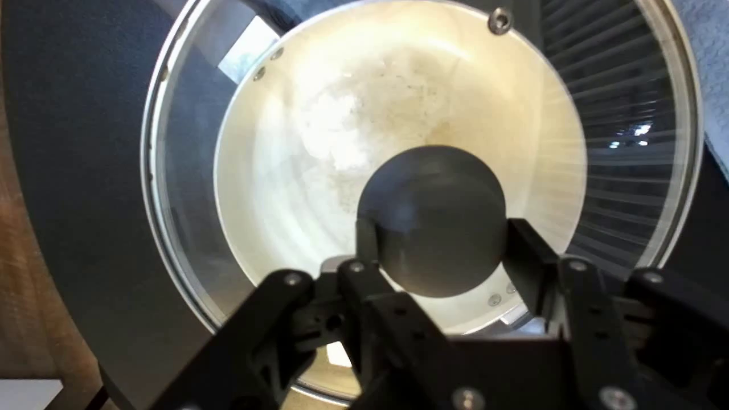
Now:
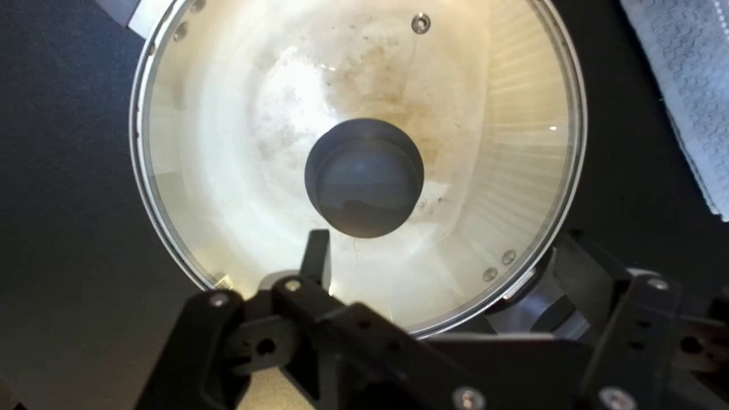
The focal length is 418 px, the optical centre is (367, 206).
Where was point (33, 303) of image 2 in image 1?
[129, 302]
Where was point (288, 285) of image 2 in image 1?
on the gripper
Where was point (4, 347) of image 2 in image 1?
[105, 340]
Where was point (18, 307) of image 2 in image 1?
[117, 306]
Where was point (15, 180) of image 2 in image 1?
[116, 199]
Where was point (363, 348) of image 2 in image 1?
on the gripper
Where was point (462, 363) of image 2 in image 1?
on the gripper
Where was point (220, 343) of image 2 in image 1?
on the gripper
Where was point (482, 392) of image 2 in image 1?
on the gripper
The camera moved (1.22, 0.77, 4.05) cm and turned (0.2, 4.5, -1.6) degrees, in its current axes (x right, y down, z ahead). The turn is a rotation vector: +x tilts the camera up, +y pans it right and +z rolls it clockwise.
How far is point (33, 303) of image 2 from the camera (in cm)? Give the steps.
Match in image 1: (129, 302)
Lens distortion: small
Without the rotation = (129, 302) rotated by (-0.2, -4.5, 1.6) degrees = (80, 301)
Parallax in x = 80 − 33 = 47 px
Pixels from centre = 80 − 367 = -287 px
Depth = (focal length × move right − pixels from centre × move ahead) ÷ parallax = (418 × 1.22 − (-287) × 4.05) ÷ 47 = (509.96 − (-1162.35)) ÷ 47 = 1672.31 ÷ 47 = 35.6 cm
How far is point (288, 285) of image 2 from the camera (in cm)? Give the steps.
Match in image 1: it moves with the camera, so can't triangulate
Estimated depth ≈ 11.4 cm
